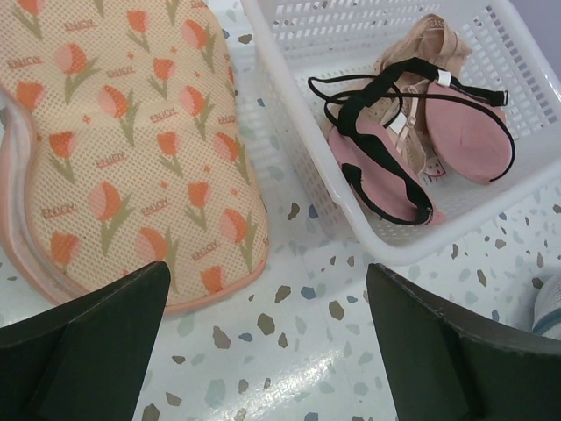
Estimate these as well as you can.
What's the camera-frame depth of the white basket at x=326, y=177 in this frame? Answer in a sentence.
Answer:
The distance between the camera and the white basket at x=326, y=177 comes out to 0.238 meters.
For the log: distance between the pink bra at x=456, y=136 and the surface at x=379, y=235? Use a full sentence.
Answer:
The distance from the pink bra at x=456, y=136 to the surface at x=379, y=235 is 0.197 meters.
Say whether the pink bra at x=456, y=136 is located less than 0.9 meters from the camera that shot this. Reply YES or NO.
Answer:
YES
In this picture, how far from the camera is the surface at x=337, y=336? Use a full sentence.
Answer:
Looking through the camera, the surface at x=337, y=336 is about 0.317 meters away.
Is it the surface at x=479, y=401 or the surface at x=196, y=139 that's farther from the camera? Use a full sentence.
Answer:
Checking the surface at x=479, y=401 against the surface at x=196, y=139, the farther from the camera turns out to be the surface at x=196, y=139.
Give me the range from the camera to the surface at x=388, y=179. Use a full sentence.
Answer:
The surface at x=388, y=179 appears at a camera distance of 0.298 meters.
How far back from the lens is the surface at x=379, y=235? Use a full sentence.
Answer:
Along the camera's viewing axis, the surface at x=379, y=235 is 0.293 meters out.
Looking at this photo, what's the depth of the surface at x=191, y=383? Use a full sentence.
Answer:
The distance from the camera to the surface at x=191, y=383 is 0.263 meters.
